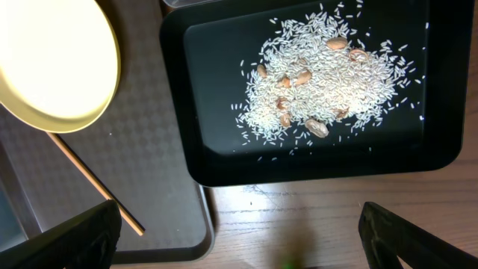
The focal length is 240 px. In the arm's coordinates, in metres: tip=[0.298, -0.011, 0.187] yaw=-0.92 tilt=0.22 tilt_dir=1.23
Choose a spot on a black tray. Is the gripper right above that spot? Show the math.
Black tray: pixel (214, 33)
Spot straight below the gripper: (258, 123)
Gap right in the picture ≈ -0.050 m
Gap up in the picture ≈ 0.098 m
Picture right, in the arm's axes = (cos(yaw), sin(yaw)) = (cos(-0.92), sin(-0.92)) = (0.606, -0.796)
Picture up, in the arm's axes = (-sin(yaw), cos(yaw)) = (0.796, 0.606)
Move = gap right * picture right + gap up * picture up = -0.050 * (0.606, -0.796) + 0.098 * (0.796, 0.606) = (0.048, 0.099) m
Target = tip + move = (0.298, -0.011) + (0.048, 0.099) = (0.346, 0.088) m
Length of the move = sqrt(0.048^2 + 0.099^2) = 0.110 m
Lined up (within 0.02 m)? 0.110 >= 0.02, so no
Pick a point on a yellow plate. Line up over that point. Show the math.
Yellow plate: pixel (60, 51)
Spot straight below the gripper: (258, 123)
Gap right in the picture ≈ -0.241 m
Gap up in the picture ≈ 0.083 m
Picture right, in the arm's axes = (cos(yaw), sin(yaw)) = (cos(-0.92), sin(-0.92)) = (0.606, -0.796)
Picture up, in the arm's axes = (-sin(yaw), cos(yaw)) = (0.796, 0.606)
Move = gap right * picture right + gap up * picture up = -0.241 * (0.606, -0.796) + 0.083 * (0.796, 0.606) = (-0.080, 0.242) m
Target = tip + move = (0.298, -0.011) + (-0.080, 0.242) = (0.218, 0.231) m
Length of the move = sqrt((-0.080)^2 + 0.242^2) = 0.255 m
Lined up to begin with (within 0.02 m)? 0.255 >= 0.02, so no
